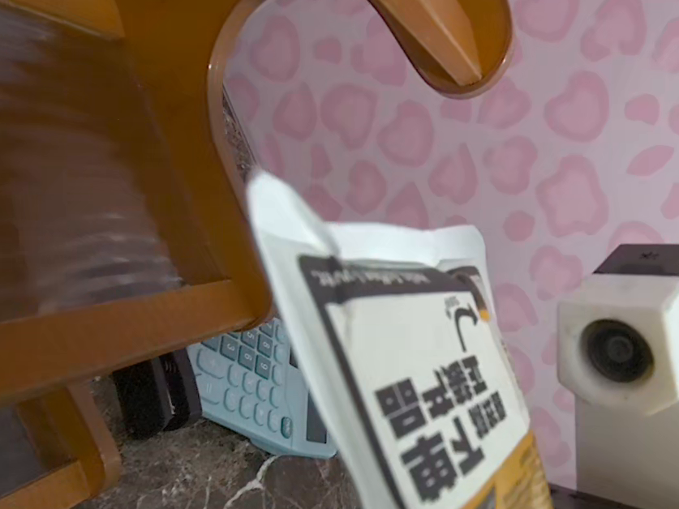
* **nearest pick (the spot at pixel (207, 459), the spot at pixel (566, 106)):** spot at pixel (207, 459)
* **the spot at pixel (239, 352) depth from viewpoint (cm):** 46.6
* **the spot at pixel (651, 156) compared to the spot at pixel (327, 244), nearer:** spot at pixel (327, 244)
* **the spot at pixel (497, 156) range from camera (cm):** 64.0
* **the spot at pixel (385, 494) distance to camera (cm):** 6.5
